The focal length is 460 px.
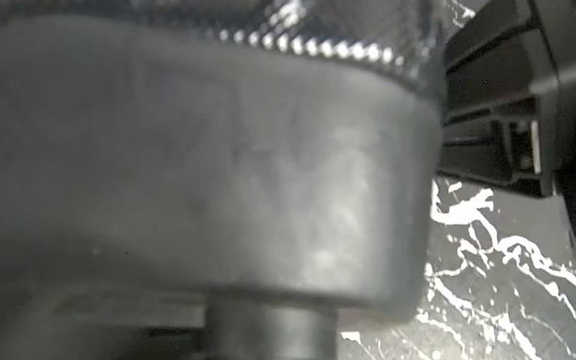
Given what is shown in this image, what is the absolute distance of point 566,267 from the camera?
1.013ft

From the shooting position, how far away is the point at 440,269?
290 mm

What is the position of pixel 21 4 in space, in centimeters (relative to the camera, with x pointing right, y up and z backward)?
(-3.0, 1.8, -5.1)

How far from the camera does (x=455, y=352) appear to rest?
0.901 feet

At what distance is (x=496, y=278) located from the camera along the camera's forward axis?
0.30 metres

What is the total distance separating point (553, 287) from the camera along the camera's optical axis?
302 mm

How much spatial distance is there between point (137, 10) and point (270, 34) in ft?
0.05

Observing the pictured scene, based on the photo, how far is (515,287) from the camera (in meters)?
0.30

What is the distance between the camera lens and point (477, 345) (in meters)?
0.28

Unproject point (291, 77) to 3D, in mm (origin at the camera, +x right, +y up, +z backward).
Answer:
(0, 10, -53)

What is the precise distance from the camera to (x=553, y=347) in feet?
0.95

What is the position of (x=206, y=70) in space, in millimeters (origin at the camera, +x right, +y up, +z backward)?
(-9, 11, -52)

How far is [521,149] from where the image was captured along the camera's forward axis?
164 millimetres
